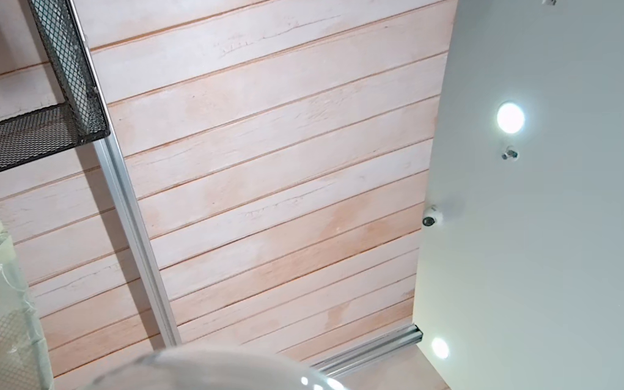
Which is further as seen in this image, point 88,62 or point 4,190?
point 4,190

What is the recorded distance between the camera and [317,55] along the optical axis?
0.612m

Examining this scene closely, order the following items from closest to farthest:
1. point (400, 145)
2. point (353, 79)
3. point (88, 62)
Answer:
point (88, 62)
point (353, 79)
point (400, 145)

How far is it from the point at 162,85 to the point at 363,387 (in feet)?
2.567

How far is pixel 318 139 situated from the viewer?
68.9 centimetres

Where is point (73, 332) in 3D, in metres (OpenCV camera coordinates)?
(-0.392, 0.214, 0.603)

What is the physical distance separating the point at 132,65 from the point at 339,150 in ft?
1.209

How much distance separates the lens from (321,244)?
2.680 ft

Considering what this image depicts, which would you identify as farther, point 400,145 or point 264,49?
point 400,145

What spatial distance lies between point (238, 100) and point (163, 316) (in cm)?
34.8

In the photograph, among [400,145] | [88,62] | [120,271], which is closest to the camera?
[88,62]

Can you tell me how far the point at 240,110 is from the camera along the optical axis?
0.587 m

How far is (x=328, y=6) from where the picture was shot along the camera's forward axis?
585 millimetres

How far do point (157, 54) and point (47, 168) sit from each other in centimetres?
19.8

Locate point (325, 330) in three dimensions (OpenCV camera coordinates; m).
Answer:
(0.022, 0.290, 0.953)

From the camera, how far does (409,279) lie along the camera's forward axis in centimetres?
101.8

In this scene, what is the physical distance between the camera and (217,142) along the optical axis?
0.591m

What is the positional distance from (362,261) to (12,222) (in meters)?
0.661

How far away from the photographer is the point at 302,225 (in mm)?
765

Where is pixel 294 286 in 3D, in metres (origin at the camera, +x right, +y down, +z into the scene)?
(-0.042, 0.174, 0.831)

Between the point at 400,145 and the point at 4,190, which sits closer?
the point at 4,190

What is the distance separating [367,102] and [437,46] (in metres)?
0.135

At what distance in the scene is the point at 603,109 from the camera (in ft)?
5.859
